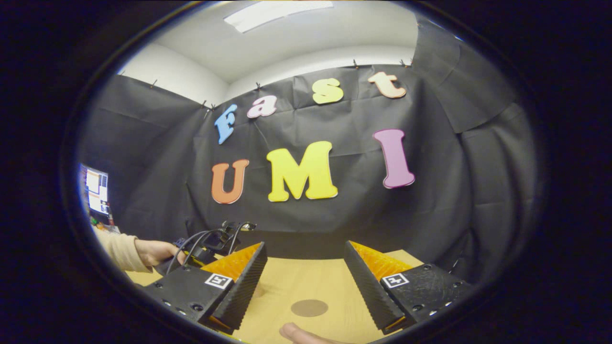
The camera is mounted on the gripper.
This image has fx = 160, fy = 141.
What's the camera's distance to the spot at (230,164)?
Roughly 0.919 metres from the viewpoint.
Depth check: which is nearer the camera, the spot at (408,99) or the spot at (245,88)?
It looks like the spot at (408,99) is nearer.
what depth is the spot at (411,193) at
Depth: 0.531 metres.
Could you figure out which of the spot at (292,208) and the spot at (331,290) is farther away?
Probably the spot at (292,208).
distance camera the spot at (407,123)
It's 0.591 metres away.
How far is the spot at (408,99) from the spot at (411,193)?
Estimated: 0.601 metres.
